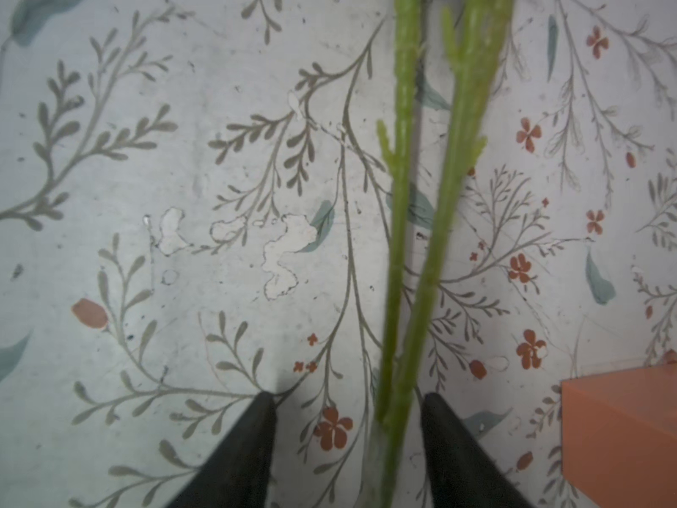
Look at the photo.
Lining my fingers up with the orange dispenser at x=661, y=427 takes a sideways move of 112 mm right.
